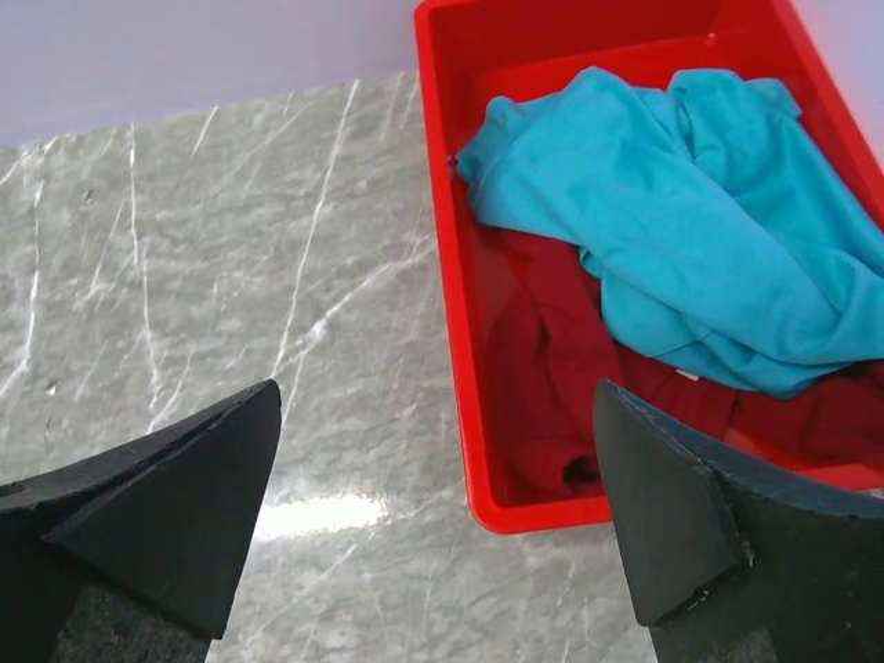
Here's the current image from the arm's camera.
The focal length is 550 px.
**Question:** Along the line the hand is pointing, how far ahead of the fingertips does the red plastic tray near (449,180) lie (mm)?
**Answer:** 247

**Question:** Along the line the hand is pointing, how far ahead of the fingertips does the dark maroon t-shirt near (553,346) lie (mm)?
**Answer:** 154

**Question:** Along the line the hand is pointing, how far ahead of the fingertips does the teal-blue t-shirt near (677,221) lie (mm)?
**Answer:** 216

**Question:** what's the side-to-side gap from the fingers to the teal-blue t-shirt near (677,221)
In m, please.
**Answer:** right 0.158

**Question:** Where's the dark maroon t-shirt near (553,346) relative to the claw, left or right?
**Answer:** right

